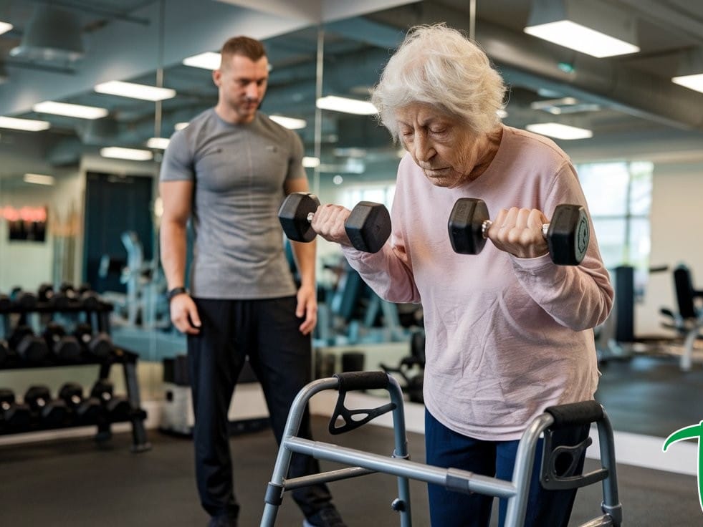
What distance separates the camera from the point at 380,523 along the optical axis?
272 cm

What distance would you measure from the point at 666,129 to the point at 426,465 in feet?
9.86

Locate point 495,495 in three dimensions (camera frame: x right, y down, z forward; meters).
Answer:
(0.19, 0.31, 1.12)

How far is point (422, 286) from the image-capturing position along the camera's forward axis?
135cm

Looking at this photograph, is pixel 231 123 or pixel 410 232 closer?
pixel 410 232

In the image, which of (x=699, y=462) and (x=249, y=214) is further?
(x=699, y=462)

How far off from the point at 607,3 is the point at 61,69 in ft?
8.70

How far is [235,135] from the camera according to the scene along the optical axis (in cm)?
242

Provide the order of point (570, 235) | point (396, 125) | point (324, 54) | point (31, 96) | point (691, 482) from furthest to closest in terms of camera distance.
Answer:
point (324, 54) → point (31, 96) → point (691, 482) → point (396, 125) → point (570, 235)

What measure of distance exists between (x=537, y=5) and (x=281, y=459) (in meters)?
3.17

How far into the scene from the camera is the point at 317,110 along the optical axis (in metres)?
4.85

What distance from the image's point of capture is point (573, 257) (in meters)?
1.01

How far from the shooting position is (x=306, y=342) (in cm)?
245

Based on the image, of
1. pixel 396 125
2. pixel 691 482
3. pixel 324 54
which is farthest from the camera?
pixel 324 54

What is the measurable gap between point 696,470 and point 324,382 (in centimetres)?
264

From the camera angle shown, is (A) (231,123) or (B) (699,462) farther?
(B) (699,462)

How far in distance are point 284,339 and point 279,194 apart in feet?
1.45

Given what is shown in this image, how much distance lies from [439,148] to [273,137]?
4.43 ft

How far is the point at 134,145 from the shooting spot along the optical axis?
4500 millimetres

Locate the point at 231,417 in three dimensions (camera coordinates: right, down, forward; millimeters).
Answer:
(-612, 786, 4240)

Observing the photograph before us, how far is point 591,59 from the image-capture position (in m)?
3.81

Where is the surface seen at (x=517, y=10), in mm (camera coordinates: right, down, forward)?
(800, -1225, 4024)

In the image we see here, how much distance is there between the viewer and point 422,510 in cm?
288
